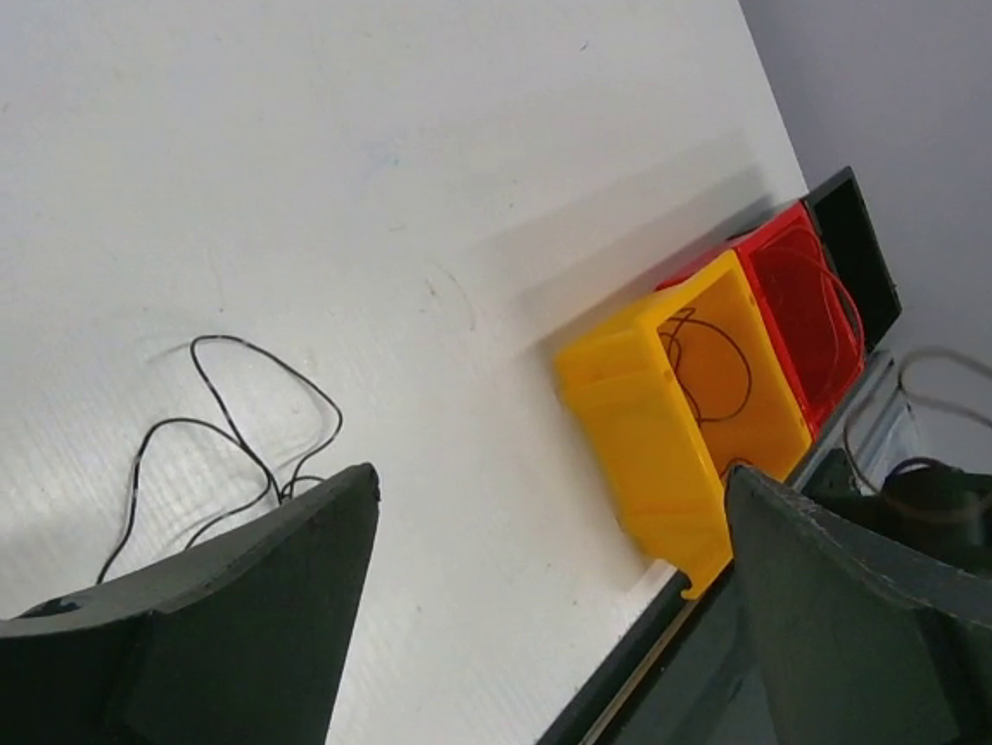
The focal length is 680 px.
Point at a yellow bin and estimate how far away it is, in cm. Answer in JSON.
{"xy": [712, 407], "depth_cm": 47.5}
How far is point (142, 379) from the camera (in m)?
0.255
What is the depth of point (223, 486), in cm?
26.9
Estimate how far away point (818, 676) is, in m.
0.098
